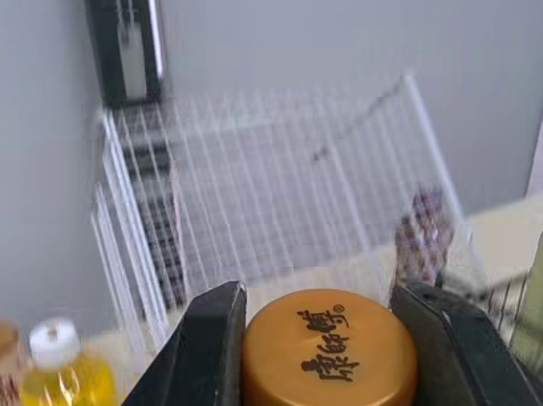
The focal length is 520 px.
Q: What's the range from the camera to the surface at (199, 350) in cm?
A: around 7.0 centimeters
Q: what is distance of the surface at (214, 394) to the camera
[cm]
A: around 6.1 centimeters
Q: how much farther is the surface at (77, 365) compared to the surface at (441, 346)
[cm]
A: around 27.5 centimeters
Q: What's the distance from my viewpoint to the surface at (400, 340) in cm?
A: around 8.4 centimeters
Q: The surface at (456, 316) is how far from the camera in cm?
A: around 7.6 centimeters
Q: What's the 3D distance the surface at (456, 316) to the surface at (441, 346) in cm?
A: around 0.5 centimeters
